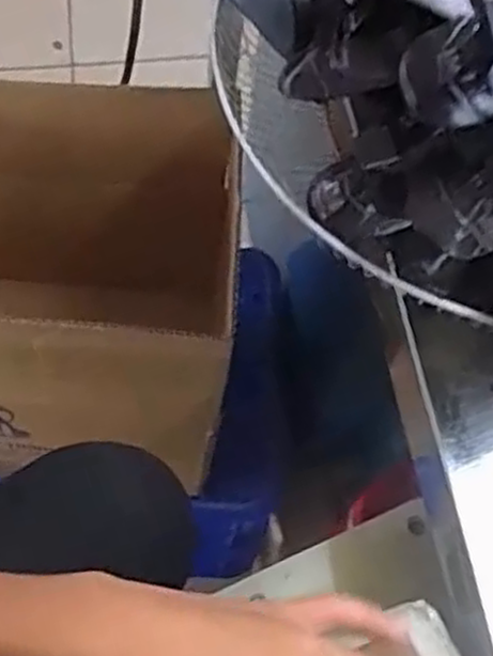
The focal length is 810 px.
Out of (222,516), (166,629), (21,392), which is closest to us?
(166,629)

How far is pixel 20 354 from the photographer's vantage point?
702 millimetres

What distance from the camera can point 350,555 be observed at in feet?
1.884

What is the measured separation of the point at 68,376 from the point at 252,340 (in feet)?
1.436

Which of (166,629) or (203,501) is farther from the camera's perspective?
(203,501)

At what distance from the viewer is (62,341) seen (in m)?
0.685

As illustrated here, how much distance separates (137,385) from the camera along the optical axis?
28.92 inches

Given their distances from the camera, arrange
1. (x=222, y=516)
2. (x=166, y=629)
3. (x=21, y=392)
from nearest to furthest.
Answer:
(x=166, y=629)
(x=21, y=392)
(x=222, y=516)

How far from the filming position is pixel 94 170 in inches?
35.97

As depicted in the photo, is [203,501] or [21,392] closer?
[21,392]

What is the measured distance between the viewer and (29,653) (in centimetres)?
34.5

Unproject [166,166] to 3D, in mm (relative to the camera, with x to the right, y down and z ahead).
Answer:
(-91, -176, 904)

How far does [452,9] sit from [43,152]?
0.556 metres

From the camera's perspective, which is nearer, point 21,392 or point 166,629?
point 166,629

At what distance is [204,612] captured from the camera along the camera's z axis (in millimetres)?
359

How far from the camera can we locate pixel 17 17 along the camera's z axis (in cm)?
185.2

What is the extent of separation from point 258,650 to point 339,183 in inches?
10.02

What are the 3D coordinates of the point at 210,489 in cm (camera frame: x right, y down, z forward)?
(-4.6, 20.1, 99.1)

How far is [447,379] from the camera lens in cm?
55.4

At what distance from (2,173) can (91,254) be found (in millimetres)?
181

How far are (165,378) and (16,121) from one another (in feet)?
1.114

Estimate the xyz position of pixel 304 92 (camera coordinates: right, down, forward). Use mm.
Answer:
(31, -135, 493)

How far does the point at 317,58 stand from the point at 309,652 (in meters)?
0.319
